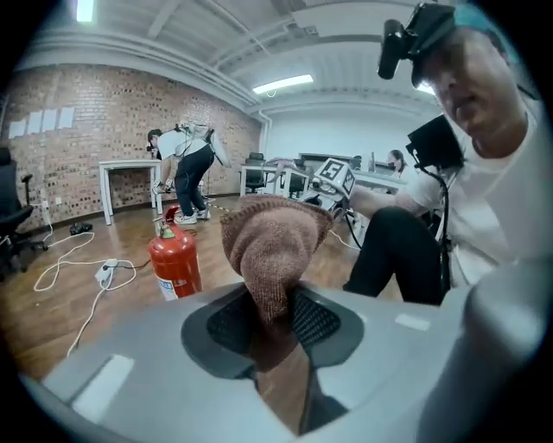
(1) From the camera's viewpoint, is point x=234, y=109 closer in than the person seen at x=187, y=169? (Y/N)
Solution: N
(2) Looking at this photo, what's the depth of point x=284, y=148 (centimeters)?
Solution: I'd estimate 330.2 cm.
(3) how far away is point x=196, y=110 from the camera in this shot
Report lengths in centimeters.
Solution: Close to 201.1 cm.
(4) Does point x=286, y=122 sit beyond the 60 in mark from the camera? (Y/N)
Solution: Y
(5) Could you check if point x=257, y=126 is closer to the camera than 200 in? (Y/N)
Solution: Y
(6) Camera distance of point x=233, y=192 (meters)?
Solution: Maybe 3.475 m.
